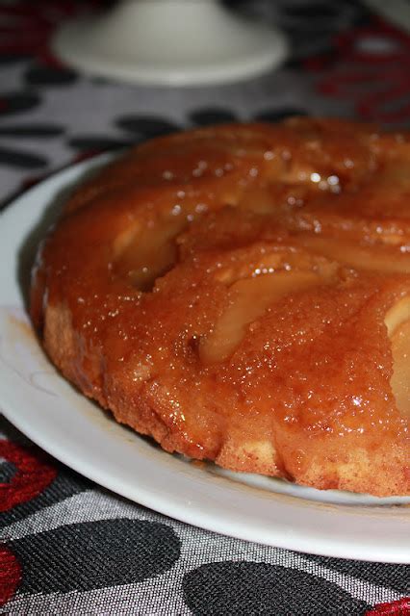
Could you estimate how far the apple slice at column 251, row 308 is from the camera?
In this image, the depth of the apple slice at column 251, row 308 is roughly 52.4 cm.
